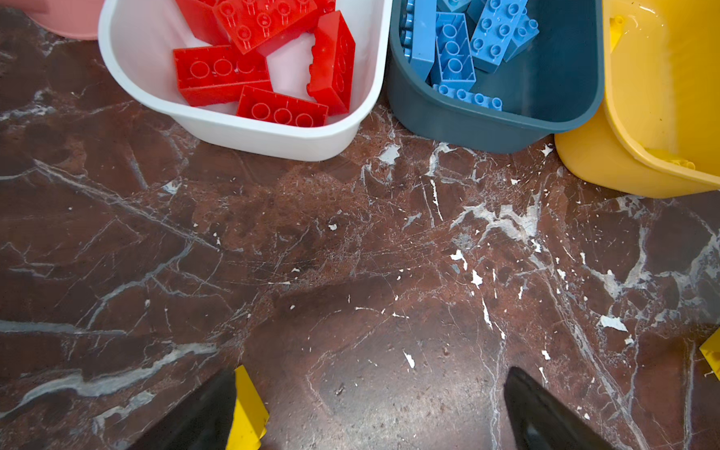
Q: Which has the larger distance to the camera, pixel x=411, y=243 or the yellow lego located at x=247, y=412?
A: Pixel x=411, y=243
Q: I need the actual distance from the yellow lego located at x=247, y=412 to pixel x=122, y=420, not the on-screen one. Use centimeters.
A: 8.8 centimetres
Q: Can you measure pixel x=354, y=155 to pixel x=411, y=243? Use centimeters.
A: 8.4 centimetres
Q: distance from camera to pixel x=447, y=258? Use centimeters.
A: 22.5 centimetres
